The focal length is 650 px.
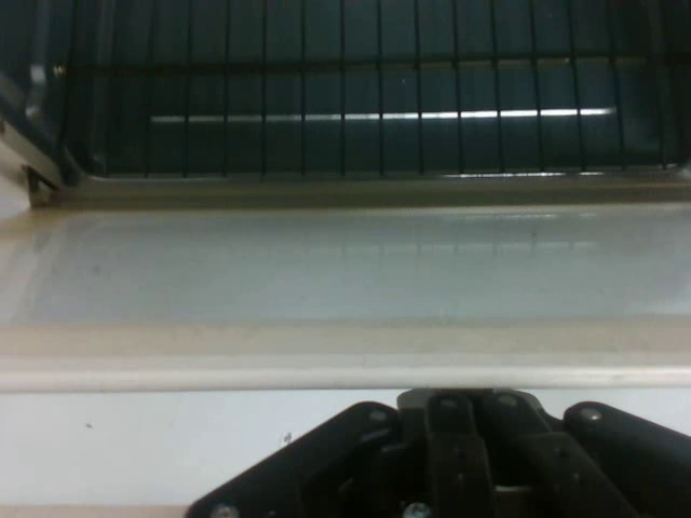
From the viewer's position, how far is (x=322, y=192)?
398mm

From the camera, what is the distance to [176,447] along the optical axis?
1.284 ft

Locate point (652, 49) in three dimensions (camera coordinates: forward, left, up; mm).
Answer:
(413, -192, 131)

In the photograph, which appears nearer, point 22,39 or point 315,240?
point 22,39

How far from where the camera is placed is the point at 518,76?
41.2 cm

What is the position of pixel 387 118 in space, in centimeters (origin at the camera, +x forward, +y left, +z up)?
(41.0, -2.6, 8.8)

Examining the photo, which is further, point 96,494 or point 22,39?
point 96,494

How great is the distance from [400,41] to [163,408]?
27.2cm

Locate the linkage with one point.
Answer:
(465, 459)

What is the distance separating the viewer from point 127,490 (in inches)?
15.24

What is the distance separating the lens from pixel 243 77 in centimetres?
41.8

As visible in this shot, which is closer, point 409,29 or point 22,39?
point 22,39

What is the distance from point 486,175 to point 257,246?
0.486 ft

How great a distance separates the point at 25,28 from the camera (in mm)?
342

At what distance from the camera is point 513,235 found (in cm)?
40.5

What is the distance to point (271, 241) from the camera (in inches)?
16.04

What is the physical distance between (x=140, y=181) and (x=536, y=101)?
248 millimetres

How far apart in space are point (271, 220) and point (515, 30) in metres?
0.197
